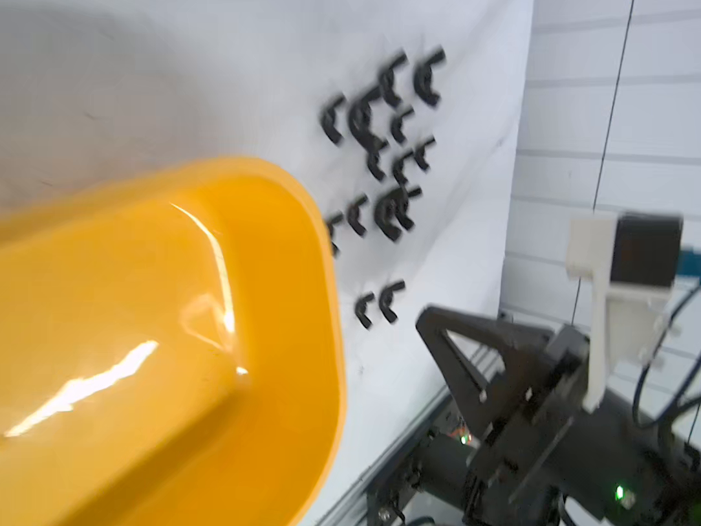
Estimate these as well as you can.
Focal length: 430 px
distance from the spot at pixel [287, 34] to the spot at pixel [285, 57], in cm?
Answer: Approx. 1.1 centimeters.
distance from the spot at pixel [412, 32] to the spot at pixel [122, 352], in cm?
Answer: Approx. 28.6 centimeters.
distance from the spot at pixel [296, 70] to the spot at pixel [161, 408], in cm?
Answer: Approx. 18.2 centimeters.
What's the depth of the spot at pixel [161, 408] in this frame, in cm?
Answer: Approx. 19.9 centimeters.
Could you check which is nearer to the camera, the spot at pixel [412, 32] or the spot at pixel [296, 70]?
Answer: The spot at pixel [296, 70].
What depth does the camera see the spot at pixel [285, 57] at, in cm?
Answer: Approx. 24.2 centimeters.
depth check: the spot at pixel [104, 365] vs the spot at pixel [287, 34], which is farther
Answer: The spot at pixel [287, 34].
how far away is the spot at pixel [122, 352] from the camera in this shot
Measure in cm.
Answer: Approx. 18.0 centimeters.
